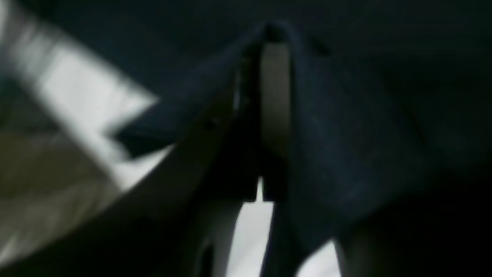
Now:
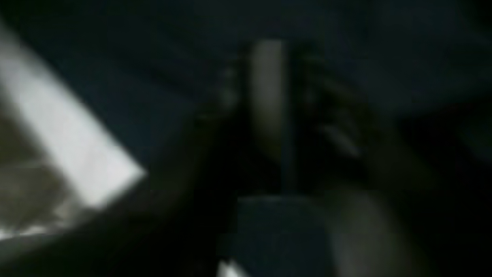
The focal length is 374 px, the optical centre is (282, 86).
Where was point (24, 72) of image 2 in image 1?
[44, 50]
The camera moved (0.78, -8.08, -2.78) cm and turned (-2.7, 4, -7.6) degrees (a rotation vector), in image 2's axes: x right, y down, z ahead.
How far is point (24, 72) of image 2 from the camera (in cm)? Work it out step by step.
Same point in image 1: (44, 50)
Lens distortion: small
Without the rotation = (44, 50) rotated by (2.7, -4, 7.6) degrees = (12, -5)
Disparity in y = -5 − 72 = -77 px
Pixels from centre = -5 − 86 = -91 px
Depth = (focal length × move down − pixels from centre × move ahead) ÷ disparity = (374 × (-8.08) − (-91) × (-2.78)) ÷ (-77) = (-3021.92 − 252.98) ÷ (-77) = -3274.9 ÷ (-77) = 42.5 cm
